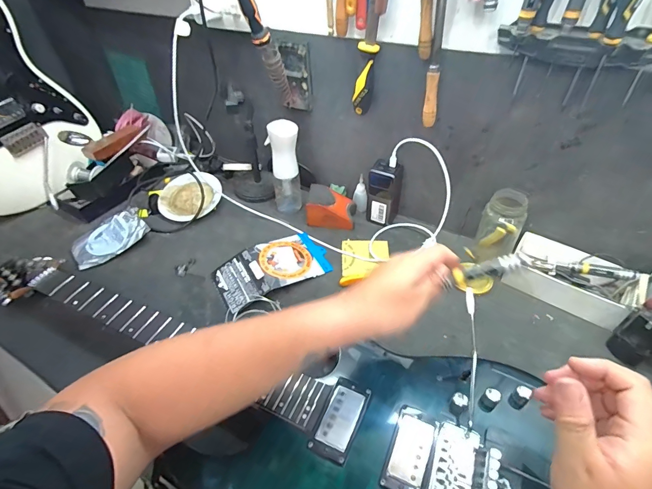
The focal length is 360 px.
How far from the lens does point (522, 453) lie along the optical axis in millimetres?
394

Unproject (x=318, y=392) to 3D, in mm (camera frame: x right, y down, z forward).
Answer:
(-9, 184, 450)

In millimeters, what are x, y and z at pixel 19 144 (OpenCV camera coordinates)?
(-654, -213, 773)

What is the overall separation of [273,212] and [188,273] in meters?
0.237

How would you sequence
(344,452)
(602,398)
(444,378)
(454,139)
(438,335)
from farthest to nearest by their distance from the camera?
(454,139) → (438,335) → (444,378) → (344,452) → (602,398)

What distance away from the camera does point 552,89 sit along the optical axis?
0.506 meters

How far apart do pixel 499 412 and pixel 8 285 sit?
813 mm

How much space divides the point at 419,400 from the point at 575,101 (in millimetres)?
456

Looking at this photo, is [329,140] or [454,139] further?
[329,140]

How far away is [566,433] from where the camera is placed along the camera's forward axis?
27.6 cm

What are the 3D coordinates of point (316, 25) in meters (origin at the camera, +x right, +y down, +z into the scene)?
(-0.019, -0.453, 0.750)

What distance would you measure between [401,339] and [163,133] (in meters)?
0.823

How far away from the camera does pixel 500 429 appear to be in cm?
41.5

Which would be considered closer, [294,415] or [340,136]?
[294,415]

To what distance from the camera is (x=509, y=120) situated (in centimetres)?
56.8

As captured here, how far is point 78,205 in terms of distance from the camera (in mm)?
793

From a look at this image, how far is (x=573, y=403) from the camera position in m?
0.276

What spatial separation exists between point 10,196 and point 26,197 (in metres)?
0.028

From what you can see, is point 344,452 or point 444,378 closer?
point 344,452

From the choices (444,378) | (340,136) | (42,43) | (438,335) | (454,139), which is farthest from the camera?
(42,43)

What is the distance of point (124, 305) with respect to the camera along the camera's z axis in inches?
21.73

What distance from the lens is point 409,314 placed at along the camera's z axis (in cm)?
36.5

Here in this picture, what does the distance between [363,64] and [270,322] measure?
0.456 meters
